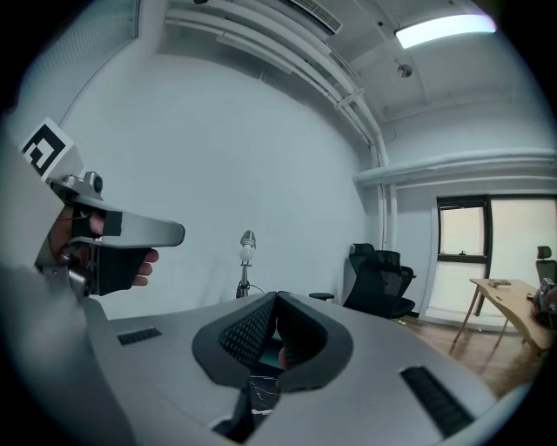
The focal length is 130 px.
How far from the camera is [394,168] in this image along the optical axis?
4.279 ft

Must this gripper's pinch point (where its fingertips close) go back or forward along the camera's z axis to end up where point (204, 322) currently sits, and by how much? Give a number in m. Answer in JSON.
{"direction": "back", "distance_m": 0.054}

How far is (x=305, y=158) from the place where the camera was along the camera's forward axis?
47.75 inches

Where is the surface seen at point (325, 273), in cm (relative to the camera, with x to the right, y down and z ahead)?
(53.3, 55.5, 140.1)

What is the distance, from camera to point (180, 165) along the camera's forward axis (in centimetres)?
62.8

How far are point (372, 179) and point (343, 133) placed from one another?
87.4 centimetres

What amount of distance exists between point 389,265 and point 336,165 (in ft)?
4.278

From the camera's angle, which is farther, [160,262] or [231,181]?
[231,181]

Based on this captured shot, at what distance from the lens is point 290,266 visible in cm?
109.7

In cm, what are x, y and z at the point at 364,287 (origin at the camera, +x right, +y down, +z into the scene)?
(80.5, 60.0, 104.2)

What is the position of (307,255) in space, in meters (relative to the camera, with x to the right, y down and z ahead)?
(0.271, 0.297, 1.219)

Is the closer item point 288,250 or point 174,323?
point 174,323

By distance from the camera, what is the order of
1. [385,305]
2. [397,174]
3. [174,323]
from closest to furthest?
[174,323] < [385,305] < [397,174]

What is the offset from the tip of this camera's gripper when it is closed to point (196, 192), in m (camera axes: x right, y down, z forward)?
(-0.490, -0.249, 0.585)

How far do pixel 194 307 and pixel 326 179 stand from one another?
1668 mm

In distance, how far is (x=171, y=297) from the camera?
585mm

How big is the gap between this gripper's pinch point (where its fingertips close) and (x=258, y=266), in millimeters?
869

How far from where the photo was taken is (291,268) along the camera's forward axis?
1.107 metres

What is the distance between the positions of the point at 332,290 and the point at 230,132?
1952 millimetres

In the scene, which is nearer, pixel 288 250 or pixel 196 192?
pixel 196 192

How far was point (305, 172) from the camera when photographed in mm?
1208

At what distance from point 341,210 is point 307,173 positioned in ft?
2.314

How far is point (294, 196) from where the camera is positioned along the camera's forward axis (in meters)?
1.121

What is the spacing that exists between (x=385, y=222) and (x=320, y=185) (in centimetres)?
129.1

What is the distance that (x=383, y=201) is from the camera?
5.600 ft

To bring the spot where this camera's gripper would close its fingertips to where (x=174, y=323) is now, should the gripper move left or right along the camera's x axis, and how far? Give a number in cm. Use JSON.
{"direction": "left", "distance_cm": 4.6}

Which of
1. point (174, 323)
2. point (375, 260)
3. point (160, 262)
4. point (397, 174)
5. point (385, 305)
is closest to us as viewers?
point (174, 323)
